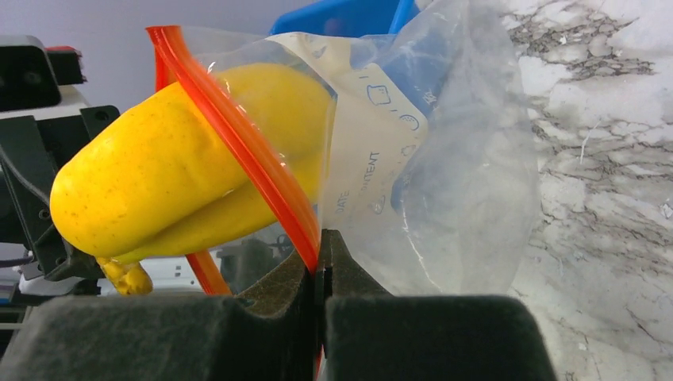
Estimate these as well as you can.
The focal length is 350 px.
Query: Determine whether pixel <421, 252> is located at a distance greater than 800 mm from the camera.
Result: No.
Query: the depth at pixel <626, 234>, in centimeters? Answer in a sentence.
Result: In camera coordinates, pixel <626, 234> has a depth of 27.2 cm.
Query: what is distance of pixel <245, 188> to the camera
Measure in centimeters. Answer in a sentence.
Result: From the lens, pixel <245, 188> is about 14.0 cm away.
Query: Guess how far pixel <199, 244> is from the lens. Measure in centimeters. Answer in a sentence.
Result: The depth of pixel <199, 244> is 14.8 cm.
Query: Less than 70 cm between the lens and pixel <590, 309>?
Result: Yes.
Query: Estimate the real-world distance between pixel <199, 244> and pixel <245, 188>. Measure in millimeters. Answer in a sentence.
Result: The distance of pixel <199, 244> from pixel <245, 188> is about 34 mm.
